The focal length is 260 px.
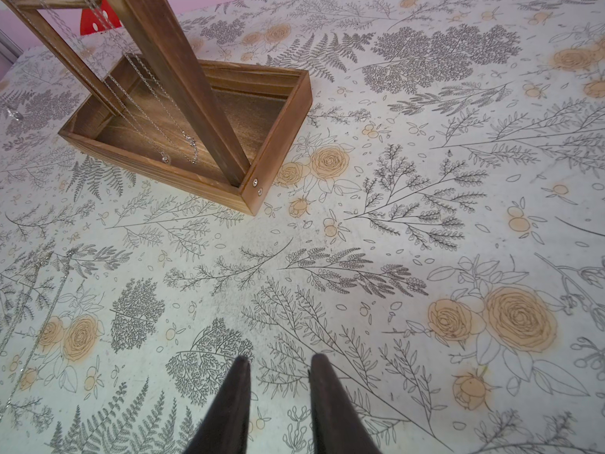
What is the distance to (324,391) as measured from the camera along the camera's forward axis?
7.7 centimetres

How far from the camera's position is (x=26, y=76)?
487 mm

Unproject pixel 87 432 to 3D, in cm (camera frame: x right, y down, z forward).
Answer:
(-17.6, 15.6, 19.7)

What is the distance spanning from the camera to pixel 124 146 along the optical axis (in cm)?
33.2

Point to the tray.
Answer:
(285, 128)

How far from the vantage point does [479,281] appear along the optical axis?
203mm

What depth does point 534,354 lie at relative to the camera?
0.596 feet

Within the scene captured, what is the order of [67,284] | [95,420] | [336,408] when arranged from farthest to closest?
[67,284], [95,420], [336,408]

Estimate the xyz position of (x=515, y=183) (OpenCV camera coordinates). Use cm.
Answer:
(17.2, -3.3, 22.9)

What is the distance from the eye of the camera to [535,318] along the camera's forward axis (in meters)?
0.189

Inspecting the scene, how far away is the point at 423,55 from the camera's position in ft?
1.007

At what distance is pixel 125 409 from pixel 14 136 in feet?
1.638

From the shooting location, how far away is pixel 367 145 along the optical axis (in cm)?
26.9

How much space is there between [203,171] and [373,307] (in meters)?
0.223

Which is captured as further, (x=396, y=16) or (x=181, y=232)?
(x=396, y=16)

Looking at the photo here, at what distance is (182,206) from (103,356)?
151mm

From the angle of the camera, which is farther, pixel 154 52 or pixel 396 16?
pixel 396 16

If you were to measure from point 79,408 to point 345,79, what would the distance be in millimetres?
405
